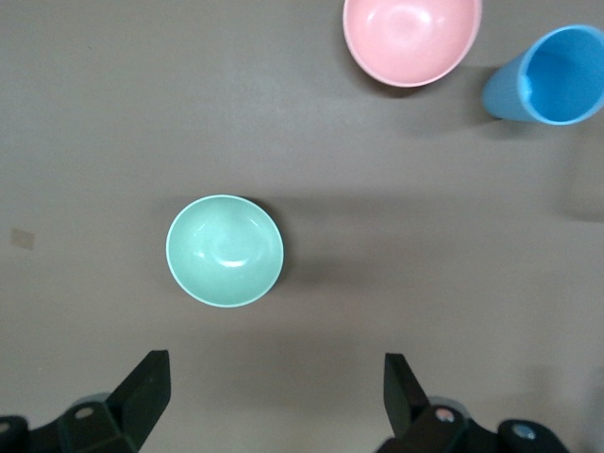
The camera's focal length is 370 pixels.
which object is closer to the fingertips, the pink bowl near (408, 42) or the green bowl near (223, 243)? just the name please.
green bowl
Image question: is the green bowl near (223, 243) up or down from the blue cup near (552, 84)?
down
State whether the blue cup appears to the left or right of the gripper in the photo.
right
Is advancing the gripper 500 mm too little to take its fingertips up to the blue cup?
No.
